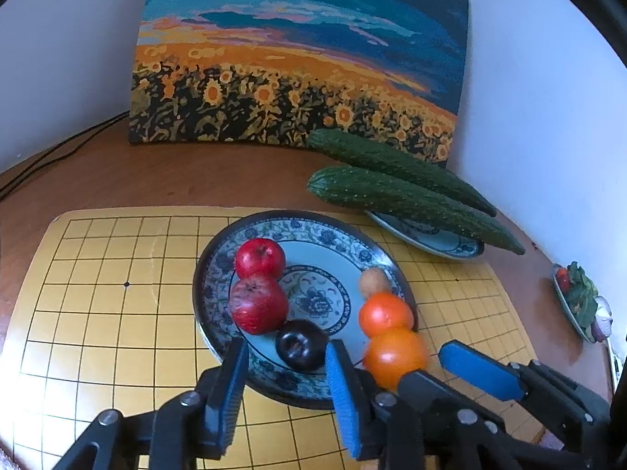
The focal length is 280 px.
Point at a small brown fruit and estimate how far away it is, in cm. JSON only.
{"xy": [374, 283], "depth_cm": 17.5}
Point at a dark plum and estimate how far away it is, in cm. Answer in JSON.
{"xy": [299, 343], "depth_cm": 13.1}
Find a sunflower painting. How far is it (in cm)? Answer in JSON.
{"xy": [297, 57], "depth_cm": 26.3}
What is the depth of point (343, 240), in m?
0.215
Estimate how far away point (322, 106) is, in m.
0.308
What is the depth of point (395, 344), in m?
0.128
